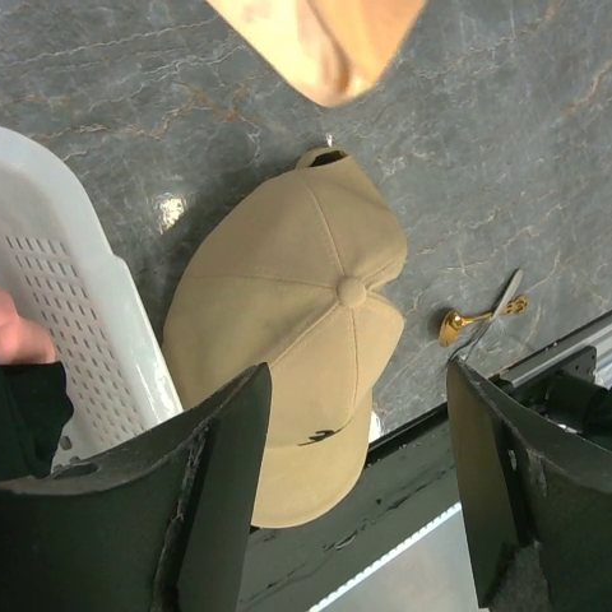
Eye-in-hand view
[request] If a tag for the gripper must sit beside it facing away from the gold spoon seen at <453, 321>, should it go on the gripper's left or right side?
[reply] left
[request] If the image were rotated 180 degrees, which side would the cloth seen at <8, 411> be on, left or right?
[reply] right
